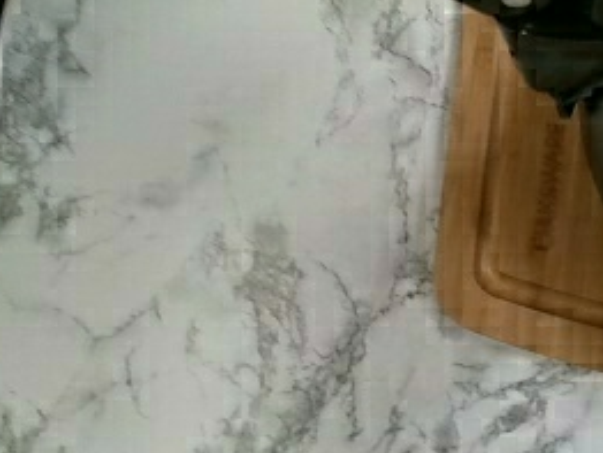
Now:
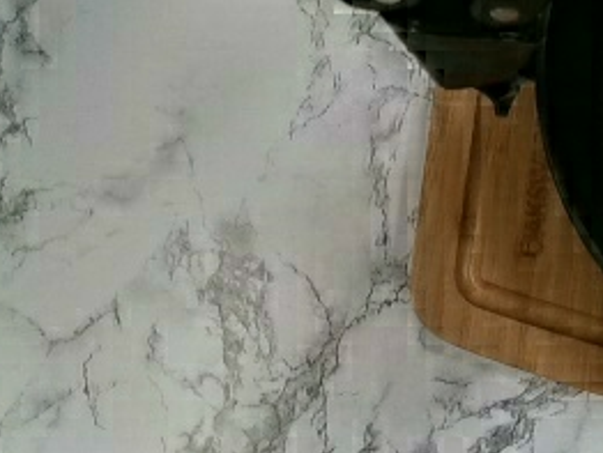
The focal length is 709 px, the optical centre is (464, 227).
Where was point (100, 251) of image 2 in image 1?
[141, 253]
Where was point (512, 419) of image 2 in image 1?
[525, 399]
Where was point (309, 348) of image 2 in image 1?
[338, 338]
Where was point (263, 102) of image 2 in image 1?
[291, 113]
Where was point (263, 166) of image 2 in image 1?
[292, 172]
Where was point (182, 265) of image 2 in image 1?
[219, 265]
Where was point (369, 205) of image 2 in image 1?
[391, 207]
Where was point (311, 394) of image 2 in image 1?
[341, 380]
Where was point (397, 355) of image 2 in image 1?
[419, 343]
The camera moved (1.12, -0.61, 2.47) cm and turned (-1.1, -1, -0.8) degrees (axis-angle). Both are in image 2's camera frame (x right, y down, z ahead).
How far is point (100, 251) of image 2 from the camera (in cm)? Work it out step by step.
Same point in image 1: (141, 253)
Lens distortion: small
With the camera's turn undone = (141, 253) rotated by (1.1, 1, 0.8) degrees = (156, 235)
Shift in x = 156 - 100 = 56 px
Pixels from centre = 156 - 464 = -308 px
Depth = (focal length × move right - pixels from centre × move ahead) / shift = (709 × 1.12 - (-308) × 2.47) / 56 = (794.08 - (-760.76)) / 56 = 1554.84 / 56 = 27.8 cm
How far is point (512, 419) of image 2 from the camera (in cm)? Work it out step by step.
Same point in image 1: (525, 399)
Lens distortion: small
With the camera's turn undone = (525, 399) rotated by (1.1, 1, 0.8) degrees = (535, 386)
Shift in y = 386 - 419 = -33 px
Pixels from centre = 386 - 227 = 159 px
Depth = (focal length × move down - pixels from centre × move ahead) / shift = (709 × (-0.61) - 159 × 2.47) / (-33) = (-432.49 - 392.73) / (-33) = -825.22 / (-33) = 25.0 cm
